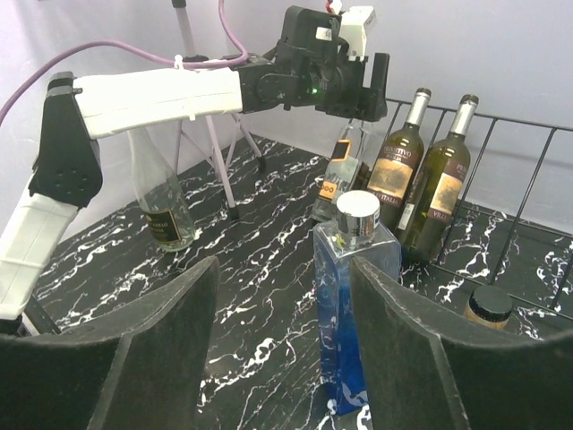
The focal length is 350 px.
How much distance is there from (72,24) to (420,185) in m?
0.741

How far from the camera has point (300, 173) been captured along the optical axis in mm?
899

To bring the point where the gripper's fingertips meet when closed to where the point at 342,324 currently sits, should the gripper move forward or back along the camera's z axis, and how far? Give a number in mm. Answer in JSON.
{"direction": "forward", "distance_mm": 174}

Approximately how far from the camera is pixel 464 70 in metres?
0.641

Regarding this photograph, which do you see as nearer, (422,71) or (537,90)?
(537,90)

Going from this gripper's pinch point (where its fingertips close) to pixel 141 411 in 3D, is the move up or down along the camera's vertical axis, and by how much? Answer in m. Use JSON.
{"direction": "down", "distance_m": 0.020}

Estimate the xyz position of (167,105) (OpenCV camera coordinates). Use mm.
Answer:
(-136, -129, 399)

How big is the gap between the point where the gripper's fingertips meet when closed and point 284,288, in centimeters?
47.6

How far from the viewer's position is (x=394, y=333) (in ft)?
0.291

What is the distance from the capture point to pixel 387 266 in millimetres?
295

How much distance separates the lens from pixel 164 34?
2.747 feet

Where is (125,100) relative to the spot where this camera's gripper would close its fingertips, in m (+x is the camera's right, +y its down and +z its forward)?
(-0.174, -0.148, 0.230)

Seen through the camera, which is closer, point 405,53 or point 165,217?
point 165,217

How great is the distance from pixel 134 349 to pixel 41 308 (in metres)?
0.711

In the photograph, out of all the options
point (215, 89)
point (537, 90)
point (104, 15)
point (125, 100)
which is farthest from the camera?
point (104, 15)

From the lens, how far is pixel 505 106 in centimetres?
62.6

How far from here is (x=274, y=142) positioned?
1041mm

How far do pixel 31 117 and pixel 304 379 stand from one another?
71.4 cm

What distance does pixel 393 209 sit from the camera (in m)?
0.620

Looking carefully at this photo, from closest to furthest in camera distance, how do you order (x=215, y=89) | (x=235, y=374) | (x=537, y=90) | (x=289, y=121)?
1. (x=215, y=89)
2. (x=235, y=374)
3. (x=537, y=90)
4. (x=289, y=121)

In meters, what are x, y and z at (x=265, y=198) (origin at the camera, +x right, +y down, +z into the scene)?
(-0.050, -0.047, 0.828)

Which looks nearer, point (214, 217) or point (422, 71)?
point (422, 71)

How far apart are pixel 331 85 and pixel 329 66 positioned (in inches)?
1.00

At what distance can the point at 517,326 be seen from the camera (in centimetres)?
51.5

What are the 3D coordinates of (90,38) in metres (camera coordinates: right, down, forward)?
(-0.408, -0.376, 0.722)

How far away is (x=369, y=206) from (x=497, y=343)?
8.35 inches

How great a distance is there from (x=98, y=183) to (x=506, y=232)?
69.6 cm
